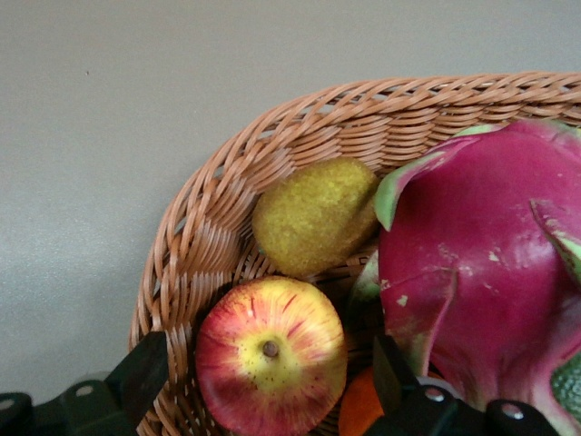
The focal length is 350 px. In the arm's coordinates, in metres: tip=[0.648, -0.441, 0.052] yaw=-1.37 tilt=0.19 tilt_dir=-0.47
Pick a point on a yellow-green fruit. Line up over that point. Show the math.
Yellow-green fruit: at (313, 214)
Where the gripper would land: (271, 354)
Gap right in the image ≈ 0.020 m
Gap up in the image ≈ 0.064 m
Image right, in the arm's axes = (cos(yaw), sin(yaw)) = (cos(-1.37), sin(-1.37)) = (0.199, -0.980)
Image up, in the arm's axes = (-sin(yaw), cos(yaw)) = (0.980, 0.199)
Move = gap right × image right + gap up × image up = 0.020 × (0.199, -0.980) + 0.064 × (0.980, 0.199) = (0.067, -0.007) m
New position = tip + move = (0.648, -0.441) + (0.067, -0.007) = (0.715, -0.448) m
Distance to move = √(0.067² + (-0.007)²) = 0.067 m
Lined up to begin with (within 0.02 m)? 0.067 ≥ 0.02, so no
